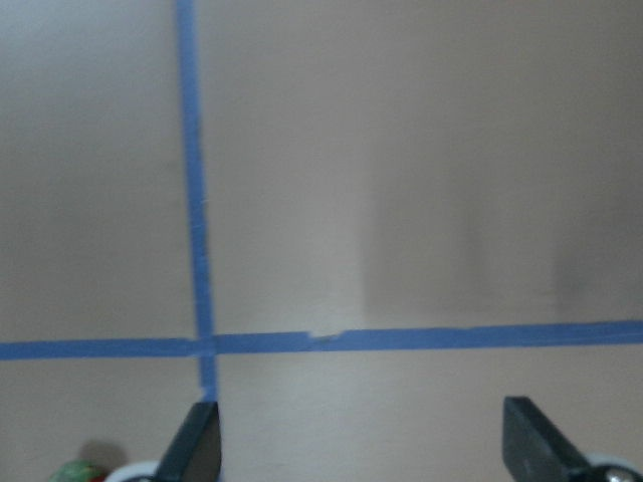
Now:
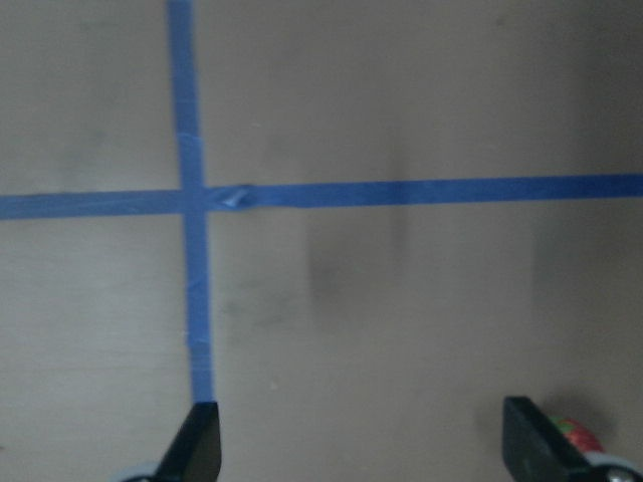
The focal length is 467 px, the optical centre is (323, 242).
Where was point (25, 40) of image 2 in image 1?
[609, 178]
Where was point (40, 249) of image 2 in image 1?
[604, 374]
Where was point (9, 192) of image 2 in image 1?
[577, 318]
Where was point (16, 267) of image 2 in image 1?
[576, 391]
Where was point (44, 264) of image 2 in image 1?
[606, 388]
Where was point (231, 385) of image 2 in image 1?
out of view
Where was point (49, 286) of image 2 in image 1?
[609, 410]
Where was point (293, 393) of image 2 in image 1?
out of view
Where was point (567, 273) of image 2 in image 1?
out of view
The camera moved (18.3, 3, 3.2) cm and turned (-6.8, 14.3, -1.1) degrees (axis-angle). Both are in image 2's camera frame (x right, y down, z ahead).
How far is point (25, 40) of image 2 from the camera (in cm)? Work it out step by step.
Match in image 1: (609, 178)
Lens distortion: small
Without the rotation = (609, 178) rotated by (6.8, -14.3, 1.1) degrees = (473, 134)
Disparity in x = 473 - 25 = 448 px
Pixels from centre = 473 - 323 = 150 px
Depth = (focal length * move right - pixels from centre * move ahead) / disparity = (467 * 18.3 - 150 * 3.2) / 448 = (8546.1 - 480) / 448 = 8066.1 / 448 = 18.0 cm
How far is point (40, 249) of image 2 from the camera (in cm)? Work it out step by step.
Match in image 1: (604, 374)
Lens distortion: small
Without the rotation = (604, 374) rotated by (6.8, -14.3, 1.1) degrees = (457, 309)
Disparity in x = 457 - 40 = 417 px
Pixels from centre = 457 - 323 = 134 px
Depth = (focal length * move right - pixels from centre * move ahead) / disparity = (467 * 18.3 - 134 * 3.2) / 417 = (8546.1 - 428.8) / 417 = 8117.3 / 417 = 19.5 cm
